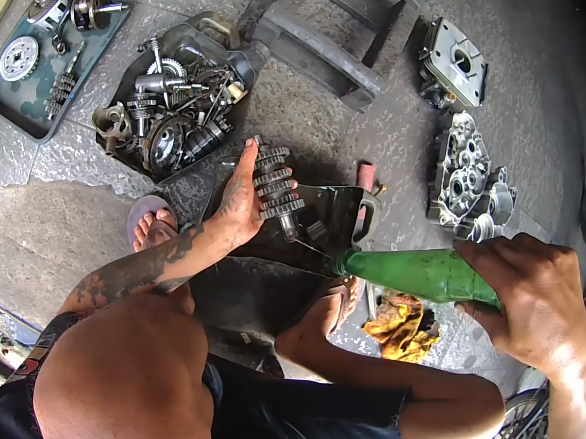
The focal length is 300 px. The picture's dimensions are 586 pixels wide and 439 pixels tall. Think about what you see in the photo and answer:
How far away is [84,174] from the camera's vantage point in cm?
46.9

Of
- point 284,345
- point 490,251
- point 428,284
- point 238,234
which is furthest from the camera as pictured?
point 284,345

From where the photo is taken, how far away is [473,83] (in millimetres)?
572

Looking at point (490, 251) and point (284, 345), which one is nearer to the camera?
point (490, 251)

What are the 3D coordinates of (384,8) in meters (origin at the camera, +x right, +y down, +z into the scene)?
(0.250, -0.507, 0.582)

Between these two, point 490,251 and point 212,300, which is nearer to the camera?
point 490,251

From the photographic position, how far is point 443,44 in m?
0.539

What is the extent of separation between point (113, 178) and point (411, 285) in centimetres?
52.2

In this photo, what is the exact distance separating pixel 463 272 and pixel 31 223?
2.365 ft

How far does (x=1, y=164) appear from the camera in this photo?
399mm

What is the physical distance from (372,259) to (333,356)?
27.0 cm

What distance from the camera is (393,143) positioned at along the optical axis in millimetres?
652

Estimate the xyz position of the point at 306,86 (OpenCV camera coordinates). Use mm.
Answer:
(34, -275, 579)

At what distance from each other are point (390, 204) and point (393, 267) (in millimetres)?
415

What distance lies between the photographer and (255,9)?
1.726ft

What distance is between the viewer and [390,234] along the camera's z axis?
66.7 cm

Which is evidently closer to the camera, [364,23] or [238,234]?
[238,234]

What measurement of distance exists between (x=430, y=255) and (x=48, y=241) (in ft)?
2.180

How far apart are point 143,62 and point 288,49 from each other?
281 millimetres

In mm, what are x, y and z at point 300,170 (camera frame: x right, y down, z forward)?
(15, -97, 595)

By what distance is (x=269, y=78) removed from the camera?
55.4 centimetres

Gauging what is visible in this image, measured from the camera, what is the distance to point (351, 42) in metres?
0.595

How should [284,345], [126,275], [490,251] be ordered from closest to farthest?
[490,251] < [126,275] < [284,345]
